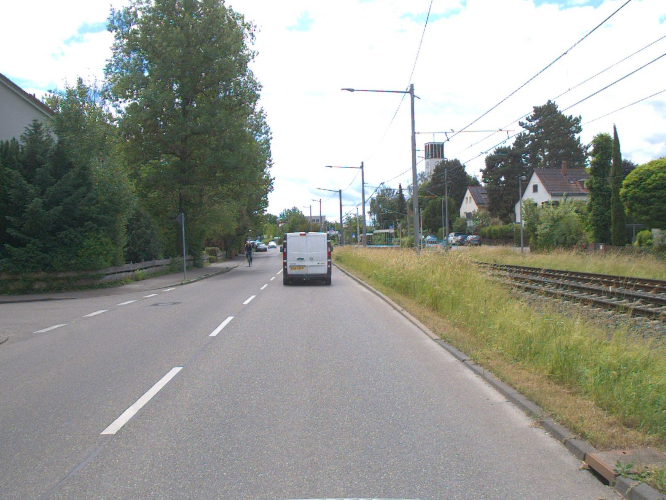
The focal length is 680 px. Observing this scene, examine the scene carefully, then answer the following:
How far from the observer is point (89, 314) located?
1669 centimetres

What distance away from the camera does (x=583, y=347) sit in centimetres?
823

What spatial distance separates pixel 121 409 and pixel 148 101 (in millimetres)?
34639

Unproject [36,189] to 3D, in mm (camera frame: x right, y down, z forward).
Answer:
(-11110, -2161, 25350)

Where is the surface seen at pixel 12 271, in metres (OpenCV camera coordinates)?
(-11.74, 0.76, 24.81)

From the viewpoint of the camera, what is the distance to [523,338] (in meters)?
9.14

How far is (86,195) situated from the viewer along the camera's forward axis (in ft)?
89.3

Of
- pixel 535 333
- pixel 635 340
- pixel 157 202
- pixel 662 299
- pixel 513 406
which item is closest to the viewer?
pixel 513 406

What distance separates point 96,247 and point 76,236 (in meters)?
0.86

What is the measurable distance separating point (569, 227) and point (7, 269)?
43.1 metres

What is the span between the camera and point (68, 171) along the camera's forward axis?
2769cm

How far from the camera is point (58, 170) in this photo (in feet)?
89.2

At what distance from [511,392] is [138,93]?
40.1 metres

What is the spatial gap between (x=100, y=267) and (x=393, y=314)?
16225mm

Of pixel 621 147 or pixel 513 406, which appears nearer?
pixel 513 406

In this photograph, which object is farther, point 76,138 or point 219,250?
point 219,250

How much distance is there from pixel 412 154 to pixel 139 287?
15616 mm

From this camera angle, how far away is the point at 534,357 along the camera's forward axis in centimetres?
844

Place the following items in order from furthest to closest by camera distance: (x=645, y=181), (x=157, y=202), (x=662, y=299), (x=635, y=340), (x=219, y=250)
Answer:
(x=219, y=250), (x=157, y=202), (x=645, y=181), (x=662, y=299), (x=635, y=340)

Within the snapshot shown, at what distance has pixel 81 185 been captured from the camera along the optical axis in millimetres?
27462

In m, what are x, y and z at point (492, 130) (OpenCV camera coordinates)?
(8.35, -5.98, 35.73)

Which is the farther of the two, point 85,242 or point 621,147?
point 621,147

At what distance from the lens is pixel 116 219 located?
2810 centimetres
